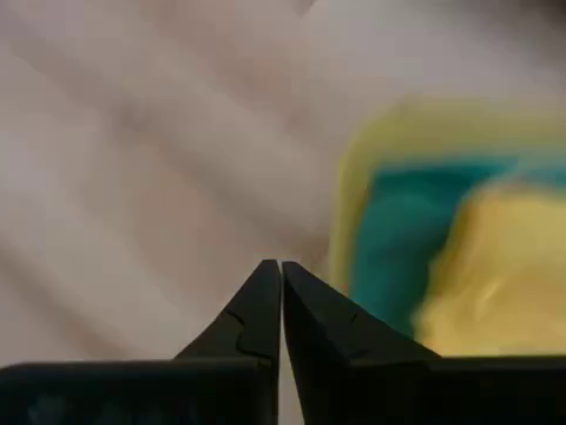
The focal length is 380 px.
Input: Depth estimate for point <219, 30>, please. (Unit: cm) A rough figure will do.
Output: I'd say 17 cm.
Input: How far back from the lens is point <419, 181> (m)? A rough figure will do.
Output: 0.16 m from the camera.
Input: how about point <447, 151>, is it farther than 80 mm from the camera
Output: Yes.
